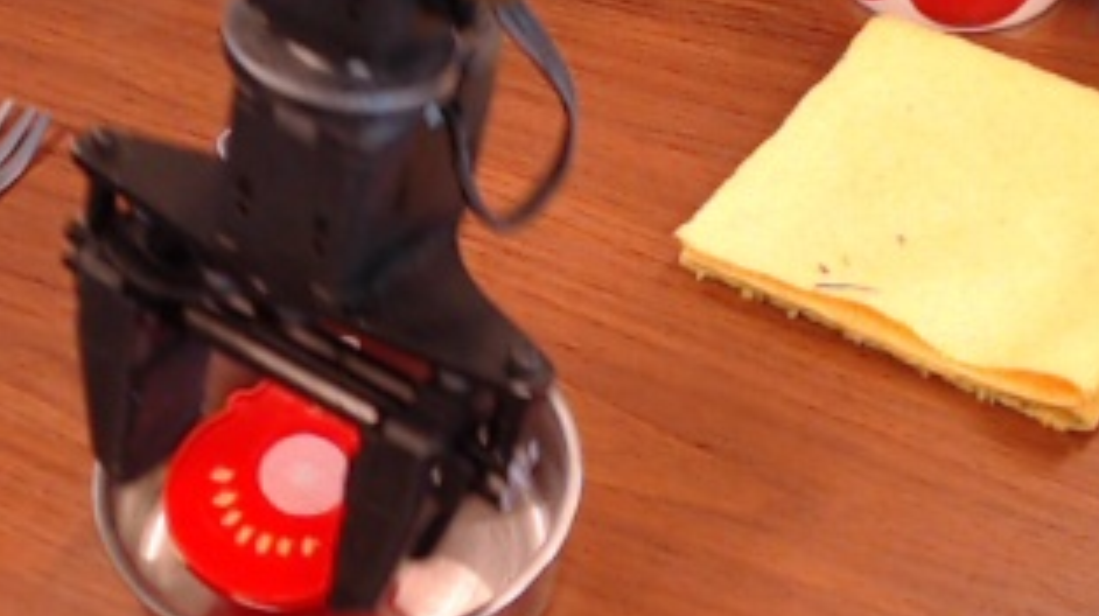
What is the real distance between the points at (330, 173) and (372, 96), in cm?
2.0
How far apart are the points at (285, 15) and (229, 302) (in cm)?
6.8
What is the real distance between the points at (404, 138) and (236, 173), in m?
0.031
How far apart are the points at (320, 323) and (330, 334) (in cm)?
0.3
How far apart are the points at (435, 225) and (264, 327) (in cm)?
3.7
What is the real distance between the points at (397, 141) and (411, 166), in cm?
1.0
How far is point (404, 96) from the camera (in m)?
0.350
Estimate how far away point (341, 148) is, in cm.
35.8
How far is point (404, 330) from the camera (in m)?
0.373
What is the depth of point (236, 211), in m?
0.378
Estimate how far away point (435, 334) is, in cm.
37.1
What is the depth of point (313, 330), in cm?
39.5
